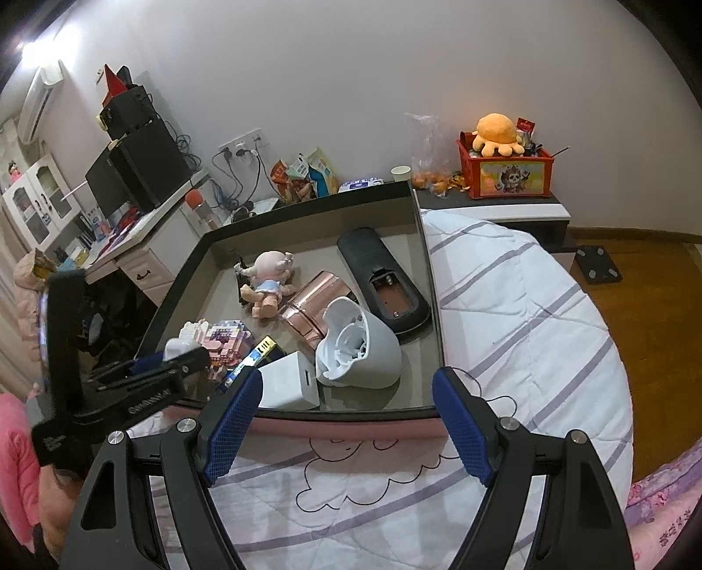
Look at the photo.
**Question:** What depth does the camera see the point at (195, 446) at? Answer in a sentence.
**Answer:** From the lens, the point at (195, 446) is about 2.6 in away.

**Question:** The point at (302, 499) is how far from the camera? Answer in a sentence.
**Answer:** The camera sees the point at (302, 499) at a depth of 5.8 in.

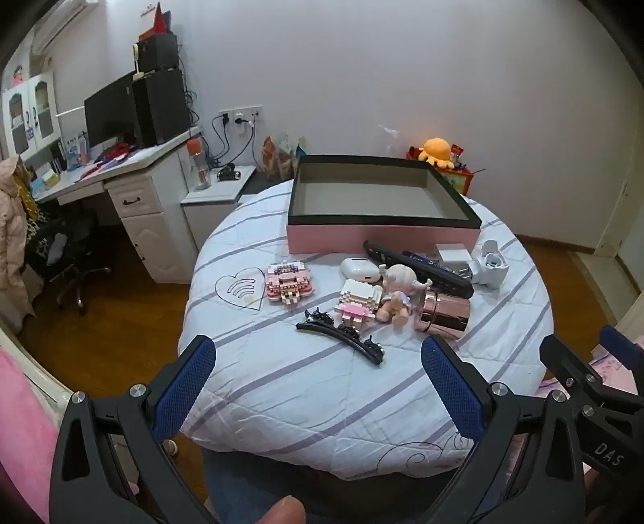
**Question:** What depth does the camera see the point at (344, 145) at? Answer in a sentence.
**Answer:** From the lens, the point at (344, 145) is about 47.3 in away.

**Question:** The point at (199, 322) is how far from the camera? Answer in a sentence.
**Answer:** The camera sees the point at (199, 322) at a depth of 10.0 in.

